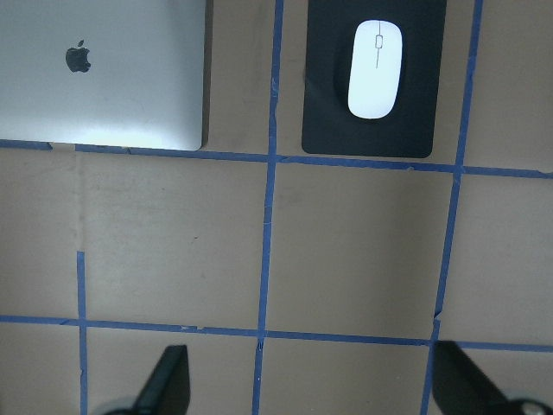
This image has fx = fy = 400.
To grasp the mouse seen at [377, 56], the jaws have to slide right.
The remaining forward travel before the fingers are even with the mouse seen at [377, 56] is 33.4 centimetres.
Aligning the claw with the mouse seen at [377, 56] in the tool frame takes 10.2 centimetres right and 19.8 centimetres up.
